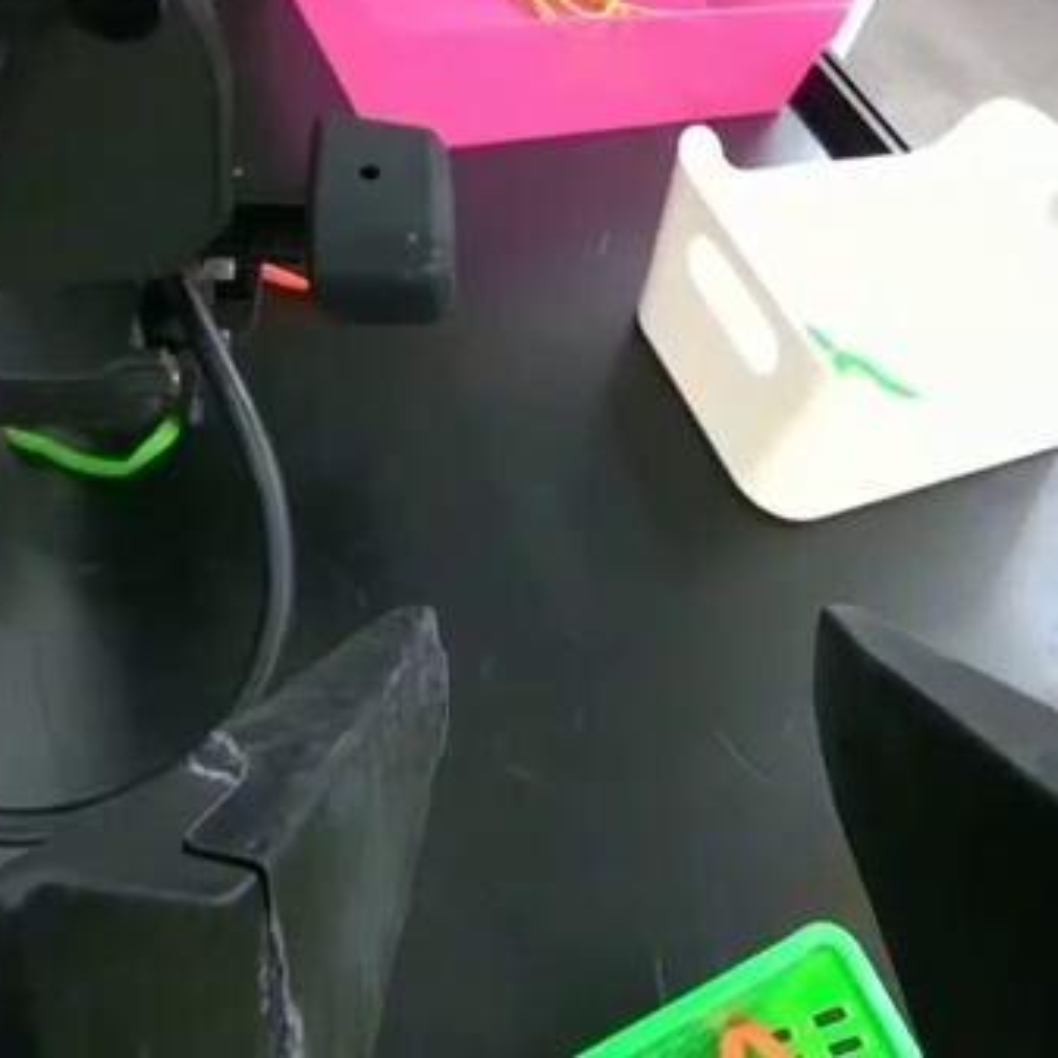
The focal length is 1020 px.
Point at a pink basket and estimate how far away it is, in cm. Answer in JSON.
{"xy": [447, 58], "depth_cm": 41.6}
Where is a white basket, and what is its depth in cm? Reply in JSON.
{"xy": [965, 259], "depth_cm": 46.6}
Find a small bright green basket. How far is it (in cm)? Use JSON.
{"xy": [802, 990], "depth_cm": 24.4}
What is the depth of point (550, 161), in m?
0.475
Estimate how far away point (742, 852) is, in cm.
30.6
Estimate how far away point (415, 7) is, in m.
0.520
